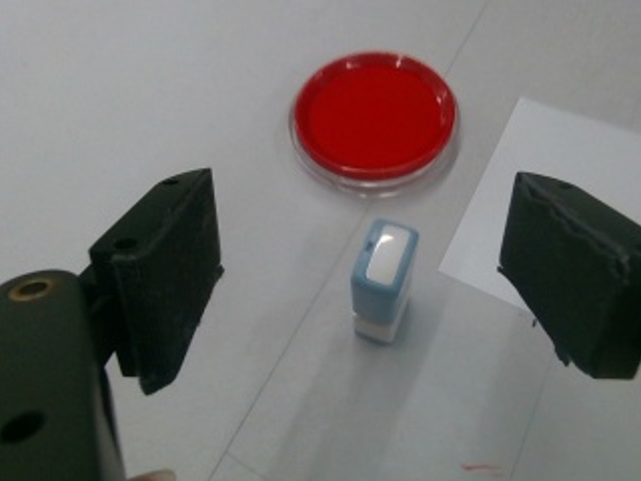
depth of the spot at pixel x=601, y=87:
214 mm
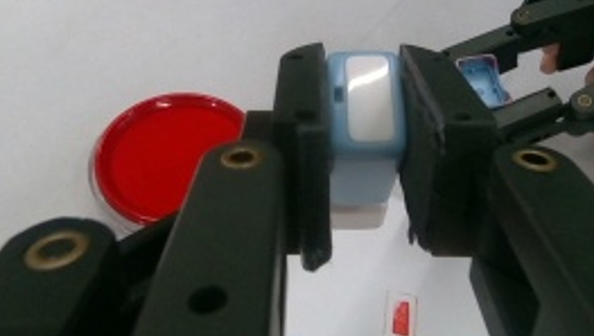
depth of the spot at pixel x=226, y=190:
72 mm
